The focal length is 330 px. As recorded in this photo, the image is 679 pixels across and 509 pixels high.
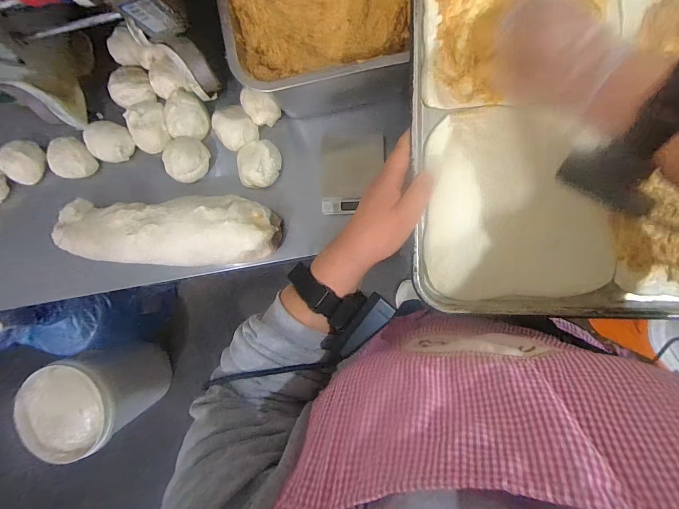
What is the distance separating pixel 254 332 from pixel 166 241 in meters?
0.27

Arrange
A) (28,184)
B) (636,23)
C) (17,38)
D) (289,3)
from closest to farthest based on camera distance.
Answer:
1. (636,23)
2. (289,3)
3. (17,38)
4. (28,184)

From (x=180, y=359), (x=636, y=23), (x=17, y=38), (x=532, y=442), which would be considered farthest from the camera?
(x=180, y=359)

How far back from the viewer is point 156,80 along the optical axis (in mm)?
564

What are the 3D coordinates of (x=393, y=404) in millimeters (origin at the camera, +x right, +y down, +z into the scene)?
(40, 108, 243)

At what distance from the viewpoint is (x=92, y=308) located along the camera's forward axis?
1.07m

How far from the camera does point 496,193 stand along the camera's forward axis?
33.3 centimetres

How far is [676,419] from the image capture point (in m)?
0.18

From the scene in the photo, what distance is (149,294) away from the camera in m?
1.21

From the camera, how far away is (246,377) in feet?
1.07

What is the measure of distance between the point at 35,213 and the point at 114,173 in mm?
181

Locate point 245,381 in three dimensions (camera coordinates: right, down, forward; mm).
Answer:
(-86, 118, 326)

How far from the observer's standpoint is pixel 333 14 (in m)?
0.43

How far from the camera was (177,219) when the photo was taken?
0.50 metres

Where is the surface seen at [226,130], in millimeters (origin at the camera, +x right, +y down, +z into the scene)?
(-177, -198, 535)

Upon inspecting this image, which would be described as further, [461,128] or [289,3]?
[289,3]

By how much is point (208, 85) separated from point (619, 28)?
528mm

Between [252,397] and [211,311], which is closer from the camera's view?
[252,397]

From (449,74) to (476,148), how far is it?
0.08 metres

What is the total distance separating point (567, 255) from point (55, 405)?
136.3 cm

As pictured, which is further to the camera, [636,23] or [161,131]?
[161,131]

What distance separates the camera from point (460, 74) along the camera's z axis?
333mm

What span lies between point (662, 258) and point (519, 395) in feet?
0.80
